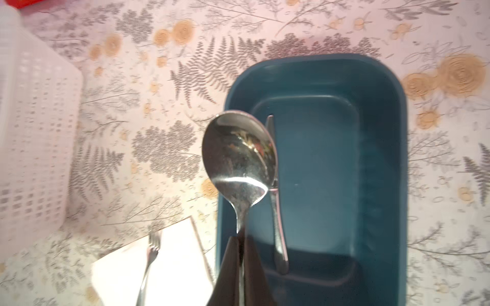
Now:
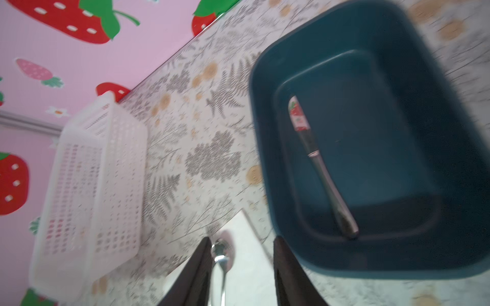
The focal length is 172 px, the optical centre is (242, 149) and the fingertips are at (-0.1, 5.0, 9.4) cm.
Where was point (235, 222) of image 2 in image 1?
[181, 228]
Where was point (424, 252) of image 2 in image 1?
out of view
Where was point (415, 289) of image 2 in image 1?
out of view
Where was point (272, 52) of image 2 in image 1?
[263, 71]
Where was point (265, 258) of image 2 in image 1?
[204, 266]
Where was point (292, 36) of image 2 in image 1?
[290, 64]
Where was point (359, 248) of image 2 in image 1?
[284, 284]
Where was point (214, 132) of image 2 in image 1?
[174, 119]
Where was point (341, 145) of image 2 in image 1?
[300, 190]
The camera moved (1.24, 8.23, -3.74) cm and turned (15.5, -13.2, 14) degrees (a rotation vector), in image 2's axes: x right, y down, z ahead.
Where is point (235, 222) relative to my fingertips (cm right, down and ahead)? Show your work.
In image 1: (181, 228)
Lens distortion: small
Corrected for the turn = (181, 228) rotated by (-15.5, 13.2, -14) degrees = (245, 299)
Parallax in y = 299 - 222 = 77 px
Pixels from centre = 299 - 149 = 150 px
Depth = (focal length × move down - pixels from centre × move ahead) / parallax = (172 × 8.23 - 150 × (-3.74)) / 77 = (1415.56 - (-561)) / 77 = 1976.56 / 77 = 25.7 cm
Right of the camera ≈ -1.0 cm
Down from the camera ≈ 10.4 cm
From the fingertips = (right, down, depth) - fingertips = (-1.0, 10.4, 25.7) - (-0.1, 5.0, 9.4) = (-0.9, 5.4, 16.3) cm
Is that point where the fingertips would close? no
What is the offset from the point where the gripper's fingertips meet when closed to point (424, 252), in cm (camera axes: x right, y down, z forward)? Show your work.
In image 1: out of view, so can't triangulate
Depth by eye ≈ 13.8 cm
Right of the camera ≈ 14.7 cm
Down from the camera ≈ 7.8 cm
From the fingertips = (right, down, depth) - fingertips = (14.7, 7.8, 13.8) - (-0.1, 5.0, 9.4) = (14.8, 2.8, 4.4) cm
Is that point where the fingertips would close? no
